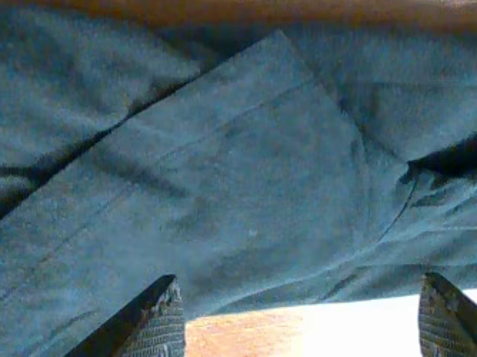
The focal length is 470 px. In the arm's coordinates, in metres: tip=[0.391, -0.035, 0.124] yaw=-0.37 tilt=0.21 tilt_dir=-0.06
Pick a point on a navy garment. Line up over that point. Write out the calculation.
Navy garment: pixel (297, 163)
Spot straight below the gripper: (253, 127)
Offset right in the picture ≈ 0.018 m
Offset up in the picture ≈ -0.017 m
Picture right, in the arm's axes = (cos(yaw), sin(yaw)) = (cos(-0.37), sin(-0.37)) = (0.932, -0.362)
Picture up, in the arm's axes = (-sin(yaw), cos(yaw)) = (0.362, 0.932)
Move = offset right × picture right + offset up × picture up = 0.018 × (0.932, -0.362) + (-0.017) × (0.362, 0.932) = (0.011, -0.022) m
Goal = tip + move = (0.391, -0.035) + (0.011, -0.022) = (0.402, -0.057) m
Distance to move = √(0.011² + (-0.022)²) = 0.025 m
Lined up already (within 0.02 m)? 0.025 ≥ 0.02, so no
